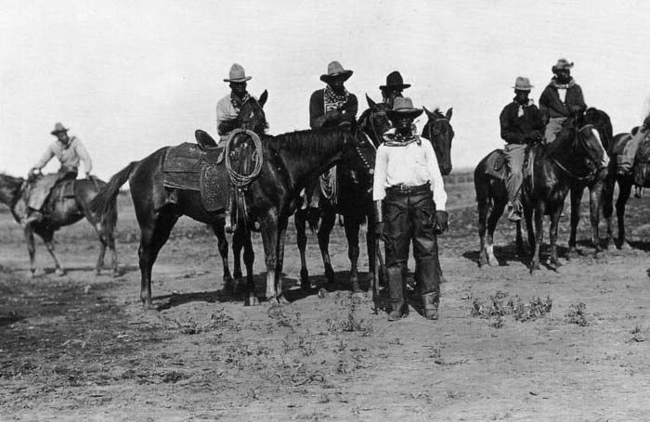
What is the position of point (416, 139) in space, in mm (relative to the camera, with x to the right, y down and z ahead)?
(1041, -814, 8523)

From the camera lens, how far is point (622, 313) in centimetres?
896

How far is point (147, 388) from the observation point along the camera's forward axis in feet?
20.9

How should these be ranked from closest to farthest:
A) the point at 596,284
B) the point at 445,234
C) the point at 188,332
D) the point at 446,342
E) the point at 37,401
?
the point at 37,401 < the point at 446,342 < the point at 188,332 < the point at 596,284 < the point at 445,234

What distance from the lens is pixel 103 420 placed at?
5.47 metres

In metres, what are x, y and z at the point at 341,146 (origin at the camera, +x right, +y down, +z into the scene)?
(0.21, -0.85, 9.79)

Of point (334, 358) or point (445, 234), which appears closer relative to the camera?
point (334, 358)

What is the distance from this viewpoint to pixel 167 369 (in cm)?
707

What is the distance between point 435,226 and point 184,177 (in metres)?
3.93

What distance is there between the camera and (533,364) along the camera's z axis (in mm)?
6605

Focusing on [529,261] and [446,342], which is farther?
[529,261]

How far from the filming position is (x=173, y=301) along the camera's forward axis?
38.8 ft

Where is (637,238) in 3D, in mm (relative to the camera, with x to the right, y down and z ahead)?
(7073, 631, 16953)

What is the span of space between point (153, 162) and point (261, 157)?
195 centimetres

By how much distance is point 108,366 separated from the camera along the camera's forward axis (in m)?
7.38

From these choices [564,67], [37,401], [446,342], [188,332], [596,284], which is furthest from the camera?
[564,67]

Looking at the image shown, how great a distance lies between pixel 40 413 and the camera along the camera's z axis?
18.8ft

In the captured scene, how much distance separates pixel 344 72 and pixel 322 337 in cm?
422

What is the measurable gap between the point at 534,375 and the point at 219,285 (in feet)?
26.8

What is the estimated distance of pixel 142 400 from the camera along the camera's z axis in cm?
598

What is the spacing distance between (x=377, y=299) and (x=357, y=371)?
10.5 ft

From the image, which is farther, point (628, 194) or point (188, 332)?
point (628, 194)

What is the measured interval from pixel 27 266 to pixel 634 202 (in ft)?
56.8
